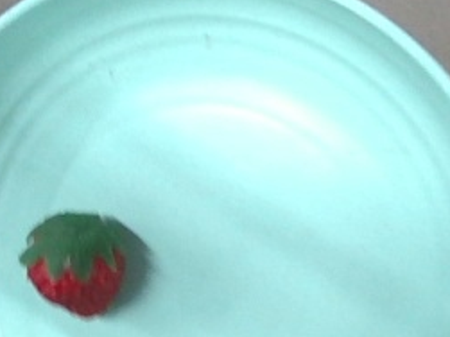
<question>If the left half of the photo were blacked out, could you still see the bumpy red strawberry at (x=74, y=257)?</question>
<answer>No</answer>
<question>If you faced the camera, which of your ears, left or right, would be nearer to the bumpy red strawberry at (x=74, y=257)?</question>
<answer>Right</answer>
